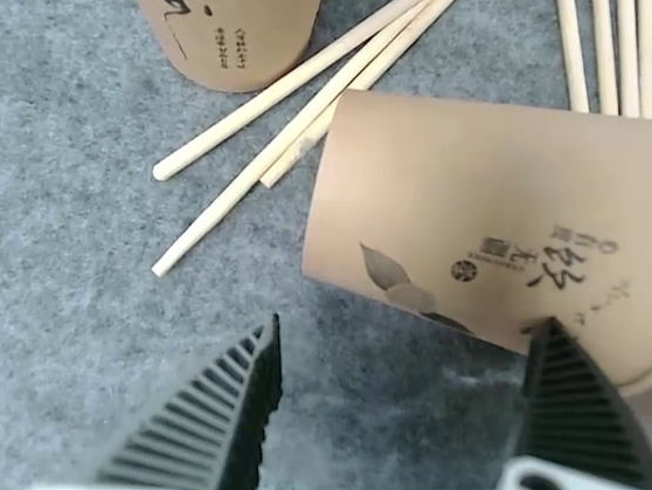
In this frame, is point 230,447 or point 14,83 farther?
point 14,83

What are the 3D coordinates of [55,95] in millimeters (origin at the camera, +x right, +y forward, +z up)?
(-82, 161, 46)

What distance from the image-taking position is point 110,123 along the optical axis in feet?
0.528

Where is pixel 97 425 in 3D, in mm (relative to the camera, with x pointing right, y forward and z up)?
(-65, 153, -51)

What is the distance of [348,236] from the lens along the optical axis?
0.399 ft

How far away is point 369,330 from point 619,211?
8.1 cm

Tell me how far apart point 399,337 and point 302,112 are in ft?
0.249

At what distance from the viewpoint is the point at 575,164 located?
10.8 cm

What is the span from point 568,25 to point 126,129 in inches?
5.95

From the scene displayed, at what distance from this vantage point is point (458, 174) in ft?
0.371

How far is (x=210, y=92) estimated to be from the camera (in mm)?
167

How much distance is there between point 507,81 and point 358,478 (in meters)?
0.137

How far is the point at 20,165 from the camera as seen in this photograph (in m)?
0.157

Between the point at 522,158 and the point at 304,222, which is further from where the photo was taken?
the point at 304,222

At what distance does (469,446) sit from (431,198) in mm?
86

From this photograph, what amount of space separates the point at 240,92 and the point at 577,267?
4.47 inches

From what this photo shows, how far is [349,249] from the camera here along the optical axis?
0.402ft

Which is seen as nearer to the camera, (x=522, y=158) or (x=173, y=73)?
(x=522, y=158)

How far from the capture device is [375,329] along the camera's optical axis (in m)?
0.163

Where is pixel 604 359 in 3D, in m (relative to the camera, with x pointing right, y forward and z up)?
(0.053, 0.102, -0.022)

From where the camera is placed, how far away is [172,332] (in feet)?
0.515
